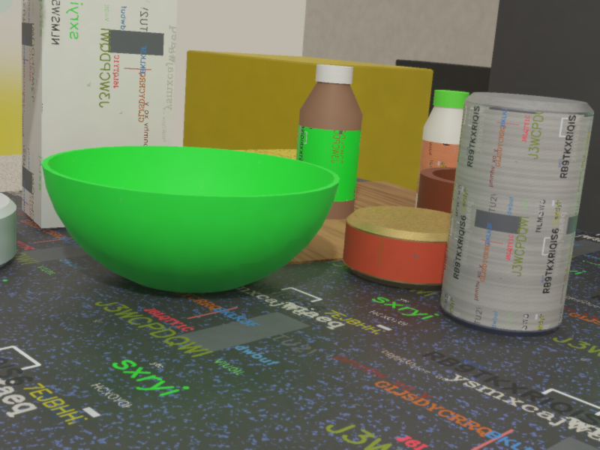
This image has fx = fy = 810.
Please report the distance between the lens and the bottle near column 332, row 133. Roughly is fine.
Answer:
65 cm
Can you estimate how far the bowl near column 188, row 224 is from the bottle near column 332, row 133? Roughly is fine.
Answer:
27 cm
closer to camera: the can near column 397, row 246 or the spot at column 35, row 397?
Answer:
The spot at column 35, row 397
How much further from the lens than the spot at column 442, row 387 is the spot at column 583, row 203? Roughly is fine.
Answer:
72 cm
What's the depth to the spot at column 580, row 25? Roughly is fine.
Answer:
105 cm
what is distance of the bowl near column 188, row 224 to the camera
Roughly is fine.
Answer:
40 cm
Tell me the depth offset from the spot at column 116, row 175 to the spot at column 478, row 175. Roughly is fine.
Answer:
-11 cm
